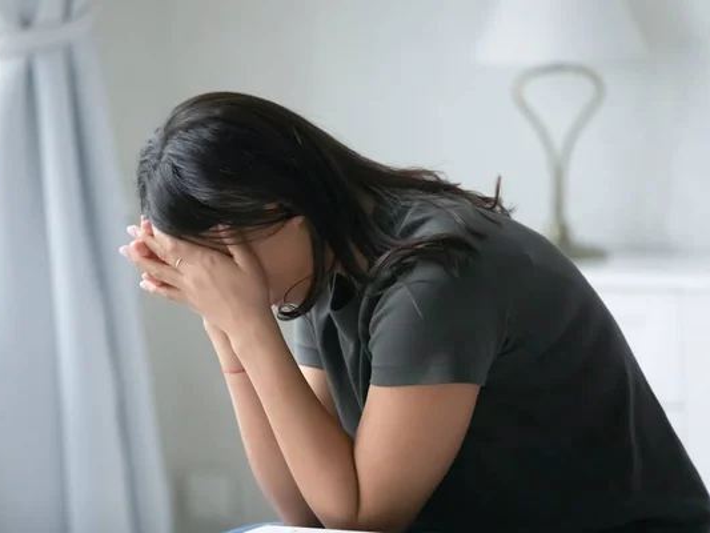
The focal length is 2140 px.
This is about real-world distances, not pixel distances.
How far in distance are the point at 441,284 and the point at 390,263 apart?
0.30ft

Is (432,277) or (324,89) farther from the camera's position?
(324,89)

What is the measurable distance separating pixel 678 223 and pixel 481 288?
8.21 feet

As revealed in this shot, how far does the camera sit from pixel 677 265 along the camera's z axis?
4126mm

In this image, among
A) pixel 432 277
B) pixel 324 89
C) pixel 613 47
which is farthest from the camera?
pixel 324 89

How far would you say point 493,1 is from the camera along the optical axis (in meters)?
4.70

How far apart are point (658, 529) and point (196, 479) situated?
3.21m

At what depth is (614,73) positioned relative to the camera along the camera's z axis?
4.54 metres

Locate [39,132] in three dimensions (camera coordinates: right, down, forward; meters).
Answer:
(-0.59, -0.25, 4.01)

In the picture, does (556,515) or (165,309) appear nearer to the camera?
(556,515)

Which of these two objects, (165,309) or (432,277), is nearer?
(432,277)

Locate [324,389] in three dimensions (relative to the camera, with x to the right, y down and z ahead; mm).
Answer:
(-37, 150, 2595)

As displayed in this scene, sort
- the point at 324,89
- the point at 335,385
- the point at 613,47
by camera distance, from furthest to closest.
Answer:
the point at 324,89, the point at 613,47, the point at 335,385

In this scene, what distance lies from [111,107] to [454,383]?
2.98m

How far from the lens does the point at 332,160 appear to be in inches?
85.9

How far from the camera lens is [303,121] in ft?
7.20

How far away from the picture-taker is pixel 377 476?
6.94ft

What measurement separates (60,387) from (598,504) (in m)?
2.03

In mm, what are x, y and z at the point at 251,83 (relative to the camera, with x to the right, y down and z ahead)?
(-249, -439, 5123)

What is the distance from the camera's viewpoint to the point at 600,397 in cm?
219

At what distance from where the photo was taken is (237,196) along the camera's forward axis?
2087mm

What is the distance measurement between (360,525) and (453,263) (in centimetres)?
31

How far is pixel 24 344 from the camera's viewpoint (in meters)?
3.95
